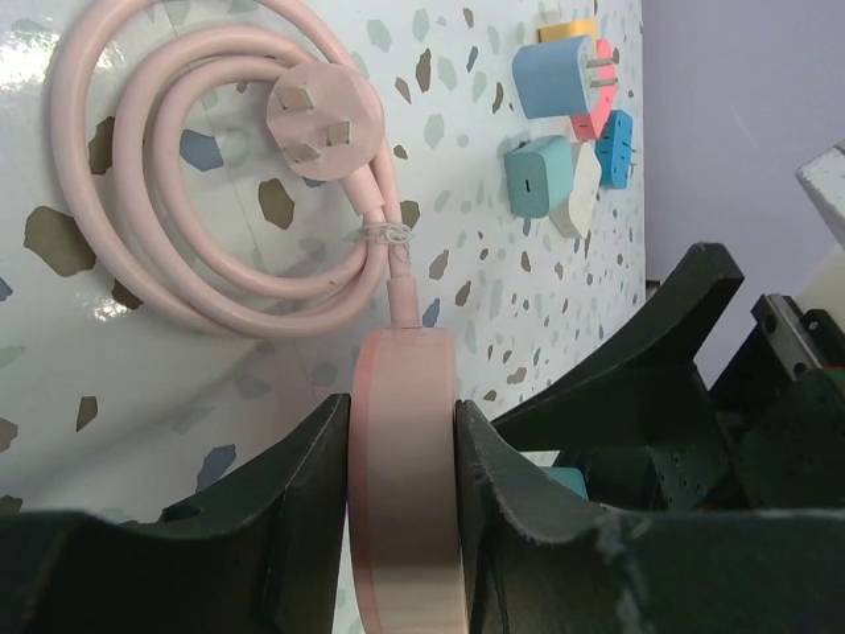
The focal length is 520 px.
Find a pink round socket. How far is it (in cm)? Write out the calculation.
Location: (326, 128)
Endpoints: (297, 66), (356, 168)
Apparent span = √((356 - 297)² + (168 - 66)²) = 118 px
Actual span ≈ 3.5 cm
Distance = focal length · actual span / apparent span = 520 · 3.5 / 118 = 15.4 cm
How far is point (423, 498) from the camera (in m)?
0.12
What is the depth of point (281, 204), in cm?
18.9
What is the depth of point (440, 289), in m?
0.28
